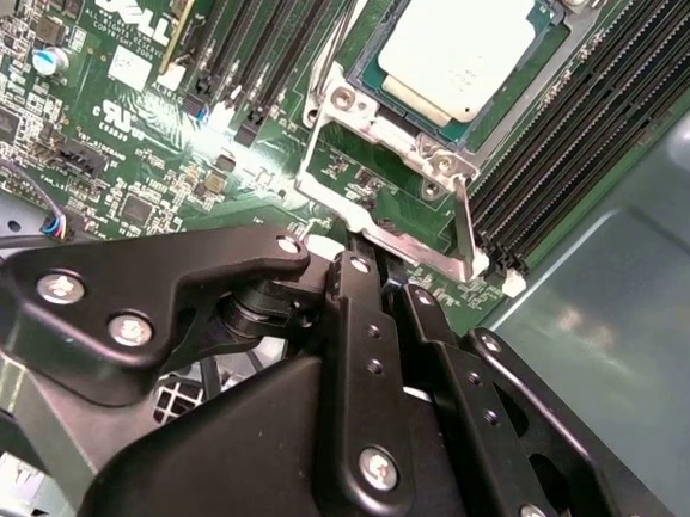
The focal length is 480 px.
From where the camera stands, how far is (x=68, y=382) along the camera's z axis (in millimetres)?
65

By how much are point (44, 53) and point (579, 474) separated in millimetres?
199

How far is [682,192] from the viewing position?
17.0 cm

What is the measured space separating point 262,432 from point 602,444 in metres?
0.077

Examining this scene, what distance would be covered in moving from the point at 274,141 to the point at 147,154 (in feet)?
0.168

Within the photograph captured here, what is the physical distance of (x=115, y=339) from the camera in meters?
0.066

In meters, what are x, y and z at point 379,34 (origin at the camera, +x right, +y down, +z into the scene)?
(0.012, -0.077, 0.163)

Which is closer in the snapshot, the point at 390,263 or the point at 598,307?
the point at 390,263

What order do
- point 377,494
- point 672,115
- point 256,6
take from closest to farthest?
point 377,494 < point 256,6 < point 672,115

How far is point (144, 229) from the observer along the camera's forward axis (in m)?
0.203

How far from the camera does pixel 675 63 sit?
17.2 cm

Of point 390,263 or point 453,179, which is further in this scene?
point 453,179

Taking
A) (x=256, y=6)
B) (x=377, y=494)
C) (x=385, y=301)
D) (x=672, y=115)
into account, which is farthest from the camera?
(x=672, y=115)

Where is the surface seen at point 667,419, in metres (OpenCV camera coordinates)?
(0.093, 0.046, 0.137)

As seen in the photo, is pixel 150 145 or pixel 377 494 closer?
pixel 377 494

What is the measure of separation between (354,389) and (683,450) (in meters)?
0.108

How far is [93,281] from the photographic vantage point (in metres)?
0.073

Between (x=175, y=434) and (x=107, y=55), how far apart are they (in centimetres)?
15.6

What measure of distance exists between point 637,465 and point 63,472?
0.148m

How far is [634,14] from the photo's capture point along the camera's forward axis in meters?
0.165

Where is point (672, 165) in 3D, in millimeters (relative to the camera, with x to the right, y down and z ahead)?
(122, -35, 179)

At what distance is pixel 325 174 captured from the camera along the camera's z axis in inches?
7.55

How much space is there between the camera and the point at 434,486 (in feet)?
0.249
